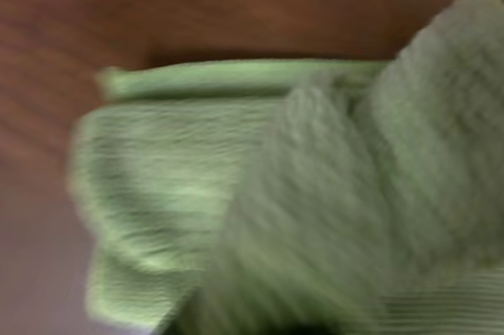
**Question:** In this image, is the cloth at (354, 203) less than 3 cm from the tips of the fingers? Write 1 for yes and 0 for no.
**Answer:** 0

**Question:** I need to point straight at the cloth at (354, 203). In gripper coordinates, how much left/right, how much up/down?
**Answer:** 3.0 cm to the right / 3.0 cm up

